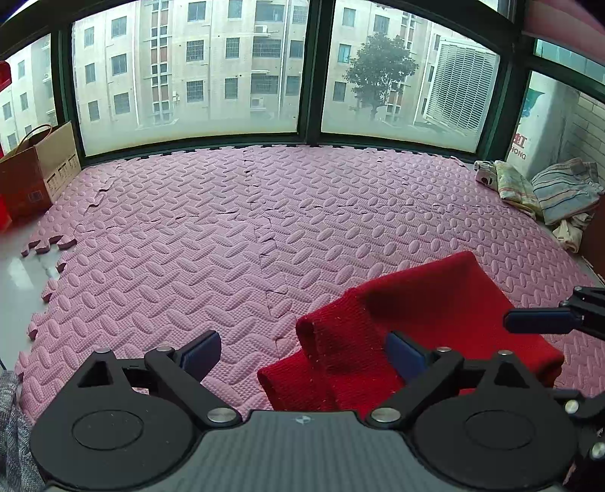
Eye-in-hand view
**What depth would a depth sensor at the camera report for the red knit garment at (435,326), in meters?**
0.188

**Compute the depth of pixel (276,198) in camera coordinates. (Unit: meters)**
0.413

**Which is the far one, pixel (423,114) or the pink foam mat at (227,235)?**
pixel (423,114)

